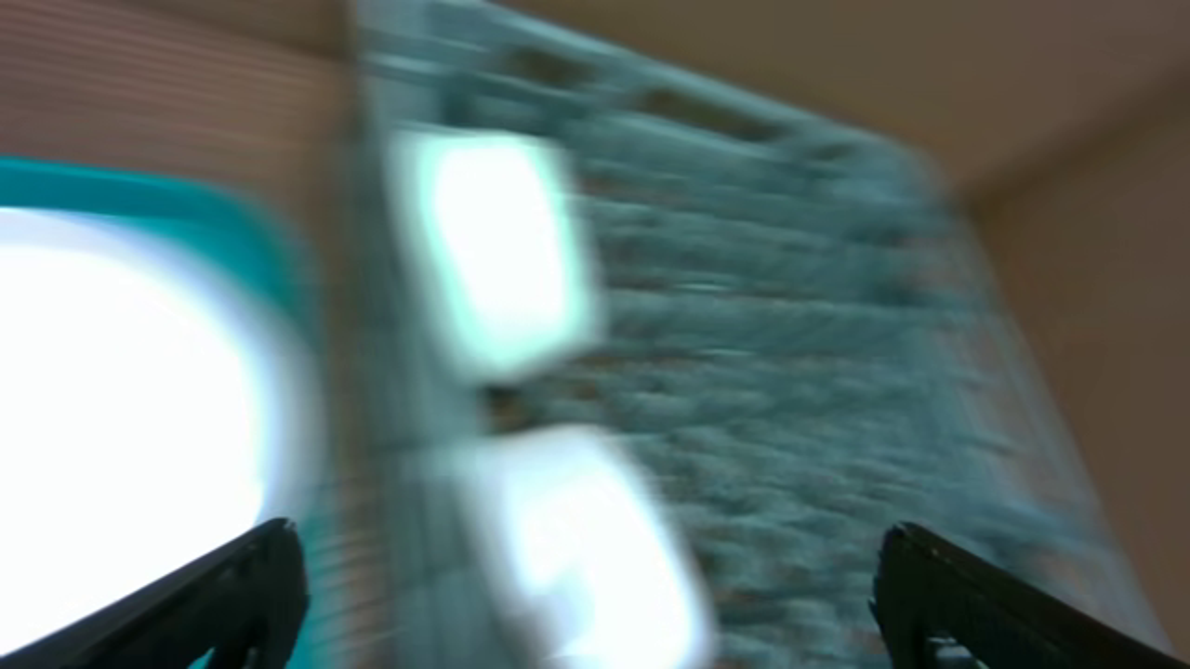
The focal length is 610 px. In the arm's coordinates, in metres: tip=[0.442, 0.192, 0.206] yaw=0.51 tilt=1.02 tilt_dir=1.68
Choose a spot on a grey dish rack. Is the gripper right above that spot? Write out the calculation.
Grey dish rack: pixel (783, 380)
Going straight down, the gripper lands at: (333, 603)
Offset right in the picture ≈ 0.275 m
Offset up in the picture ≈ 0.154 m
Picture right, in the arm's axes = (cos(yaw), sin(yaw)) = (cos(0.51), sin(0.51)) = (0.873, 0.488)
Picture up, in the arm's axes = (-sin(yaw), cos(yaw)) = (-0.488, 0.873)
Move = offset right * picture right + offset up * picture up = 0.275 * (0.873, 0.488) + 0.154 * (-0.488, 0.873) = (0.165, 0.269) m
Goal = tip + move = (0.442, 0.192) + (0.165, 0.269) = (0.607, 0.461) m
Length of the move = sqrt(0.165^2 + 0.269^2) = 0.316 m
Lined up (within 0.02 m)? 0.316 >= 0.02, so no
